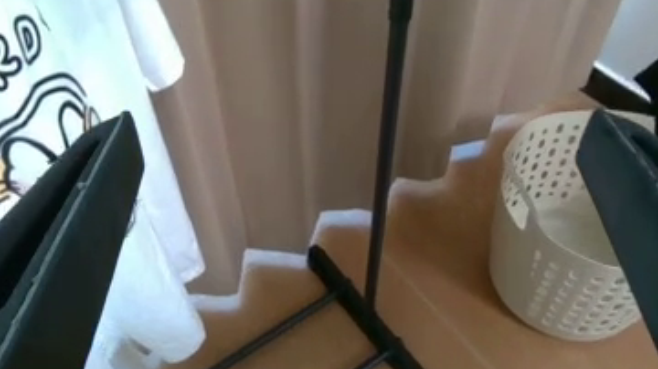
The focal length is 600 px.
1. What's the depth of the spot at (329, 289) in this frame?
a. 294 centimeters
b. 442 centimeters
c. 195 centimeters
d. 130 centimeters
d
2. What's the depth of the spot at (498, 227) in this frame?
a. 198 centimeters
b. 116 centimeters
b
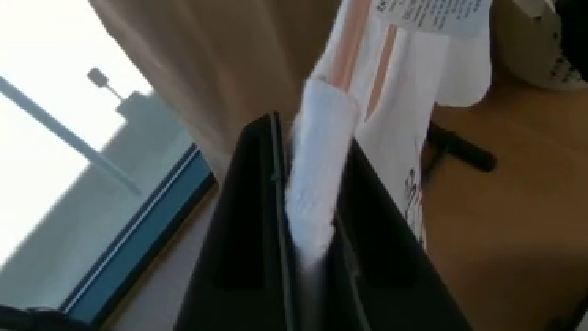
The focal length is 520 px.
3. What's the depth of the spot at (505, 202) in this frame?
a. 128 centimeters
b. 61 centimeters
a
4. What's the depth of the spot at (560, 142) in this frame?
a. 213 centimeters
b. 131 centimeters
b
